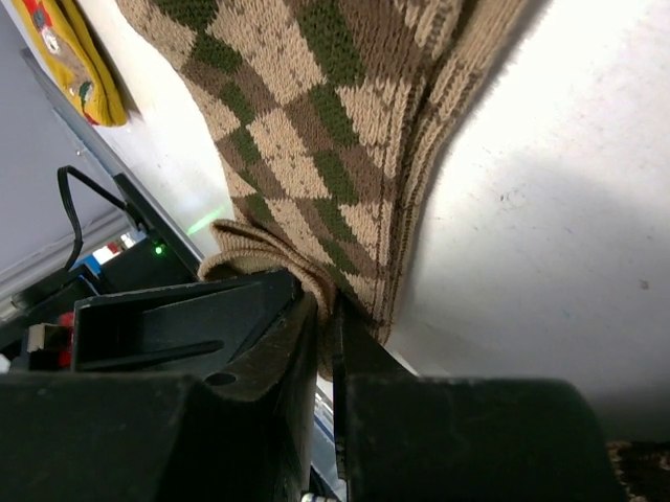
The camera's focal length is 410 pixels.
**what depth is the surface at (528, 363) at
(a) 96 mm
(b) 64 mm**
(a)

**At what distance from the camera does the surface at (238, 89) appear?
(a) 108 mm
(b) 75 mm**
(a)

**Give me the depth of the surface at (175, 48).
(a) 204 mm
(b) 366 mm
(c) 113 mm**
(c)

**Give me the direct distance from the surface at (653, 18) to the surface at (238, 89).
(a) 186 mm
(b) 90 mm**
(b)

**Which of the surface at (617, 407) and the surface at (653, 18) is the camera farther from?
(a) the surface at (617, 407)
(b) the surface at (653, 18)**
(a)

